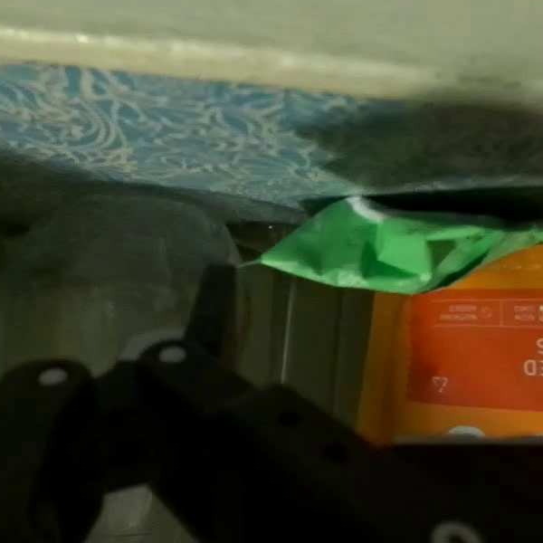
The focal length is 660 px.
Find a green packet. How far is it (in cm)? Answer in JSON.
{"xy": [365, 247], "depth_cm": 19.7}
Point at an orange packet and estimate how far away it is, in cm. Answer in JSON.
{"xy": [485, 369], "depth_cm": 24.6}
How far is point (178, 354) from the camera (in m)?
0.115
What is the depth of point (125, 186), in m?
0.232
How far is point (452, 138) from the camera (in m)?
0.144
